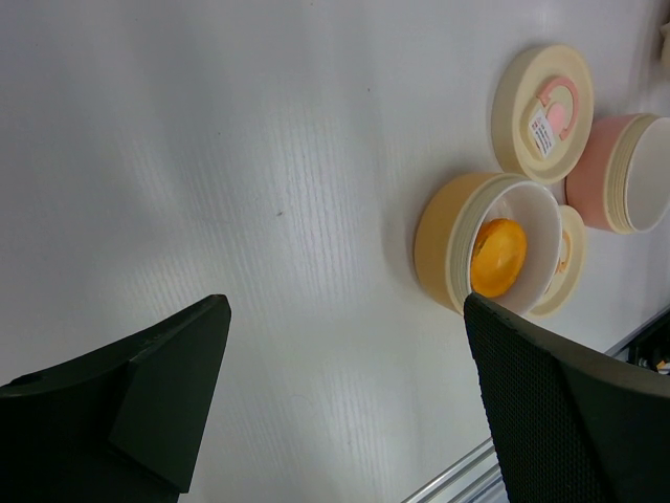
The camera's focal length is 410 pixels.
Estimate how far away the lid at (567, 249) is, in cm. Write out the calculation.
True size ≈ 10.6 cm
Opposite edges: (548, 316), (578, 213)
Apparent size = sqrt((578 - 548)^2 + (316 - 213)^2) = 107 px
Distance from the camera = focal length * true size / apparent size = 410 * 10.6 / 107 = 40.6 cm
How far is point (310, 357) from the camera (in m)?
0.290
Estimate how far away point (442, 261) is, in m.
0.287
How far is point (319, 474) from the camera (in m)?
0.320
